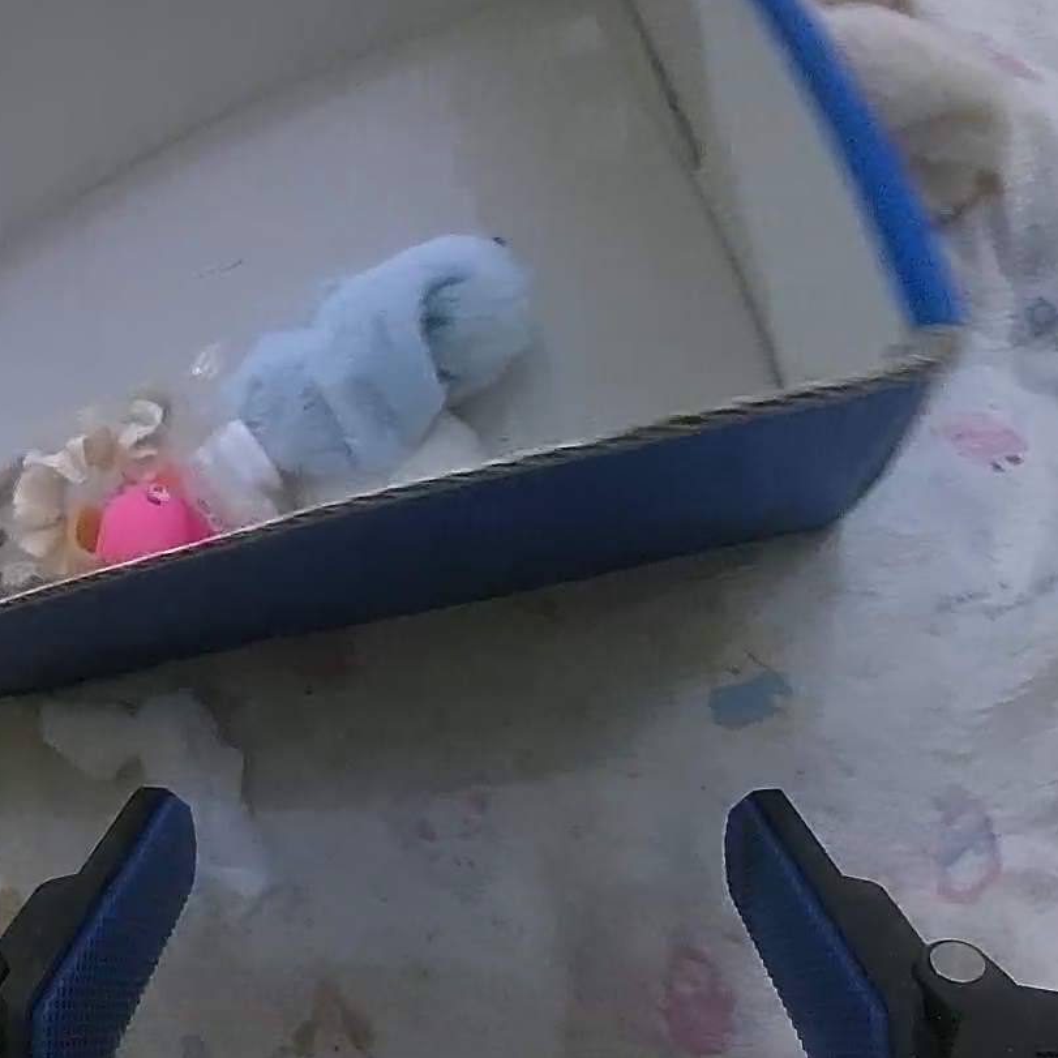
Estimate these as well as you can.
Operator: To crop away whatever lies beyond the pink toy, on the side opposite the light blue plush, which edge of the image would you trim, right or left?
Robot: left
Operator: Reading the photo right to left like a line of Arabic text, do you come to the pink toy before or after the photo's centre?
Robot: after
